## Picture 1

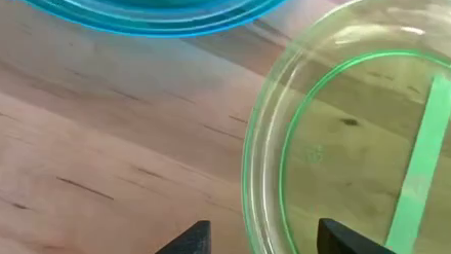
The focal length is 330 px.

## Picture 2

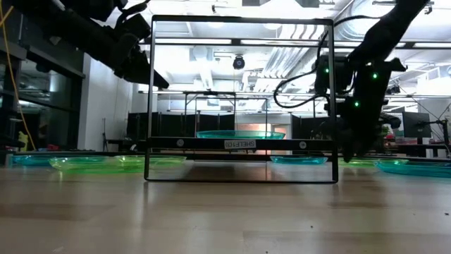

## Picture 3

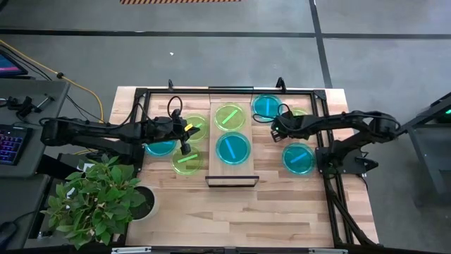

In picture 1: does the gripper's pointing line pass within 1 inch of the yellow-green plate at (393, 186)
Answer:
no
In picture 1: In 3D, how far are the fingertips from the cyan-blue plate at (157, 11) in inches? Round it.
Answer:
approximately 4 inches
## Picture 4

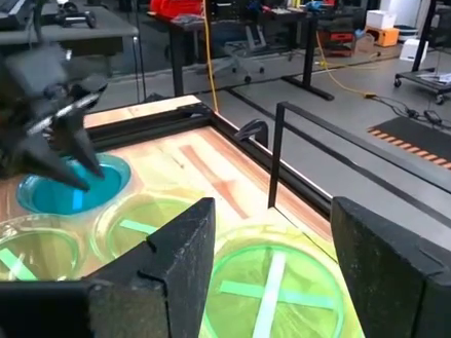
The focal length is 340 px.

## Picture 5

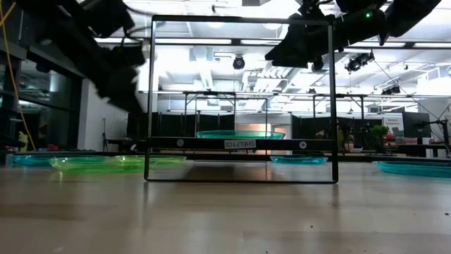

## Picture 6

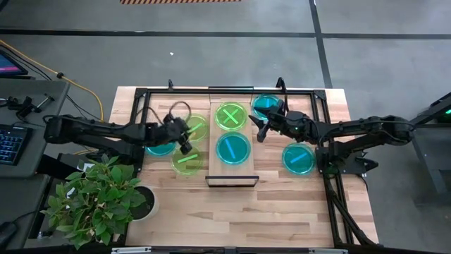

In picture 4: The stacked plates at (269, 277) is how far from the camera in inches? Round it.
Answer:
approximately 12 inches
